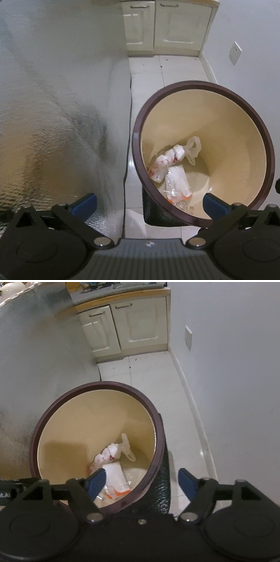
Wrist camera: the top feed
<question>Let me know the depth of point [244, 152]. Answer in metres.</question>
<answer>0.30 metres</answer>
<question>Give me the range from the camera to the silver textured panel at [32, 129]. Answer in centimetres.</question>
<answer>13 centimetres</answer>
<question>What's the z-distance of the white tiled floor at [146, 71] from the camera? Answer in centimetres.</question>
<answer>100 centimetres</answer>
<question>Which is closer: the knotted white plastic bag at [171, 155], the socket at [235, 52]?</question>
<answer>the knotted white plastic bag</answer>
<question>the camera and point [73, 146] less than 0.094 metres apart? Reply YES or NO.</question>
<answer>NO</answer>
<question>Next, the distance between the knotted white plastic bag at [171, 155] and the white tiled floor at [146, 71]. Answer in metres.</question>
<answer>0.75 metres</answer>
